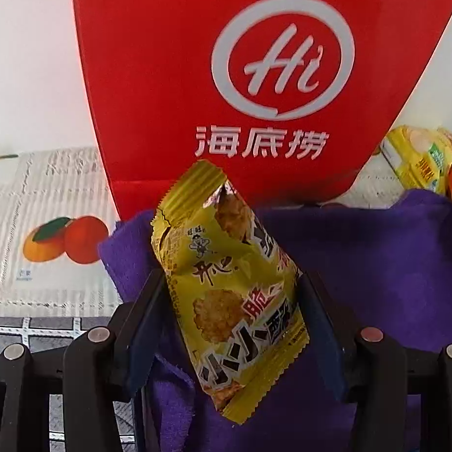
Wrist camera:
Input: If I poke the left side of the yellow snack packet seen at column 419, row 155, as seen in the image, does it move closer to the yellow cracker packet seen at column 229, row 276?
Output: no
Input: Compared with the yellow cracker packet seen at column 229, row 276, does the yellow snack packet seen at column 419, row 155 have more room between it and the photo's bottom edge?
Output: yes
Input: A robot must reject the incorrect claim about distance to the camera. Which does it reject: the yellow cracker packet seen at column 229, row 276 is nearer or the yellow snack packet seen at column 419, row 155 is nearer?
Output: the yellow snack packet is nearer
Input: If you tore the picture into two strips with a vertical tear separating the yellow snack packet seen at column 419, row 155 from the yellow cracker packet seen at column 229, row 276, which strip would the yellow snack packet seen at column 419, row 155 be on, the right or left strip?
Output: right
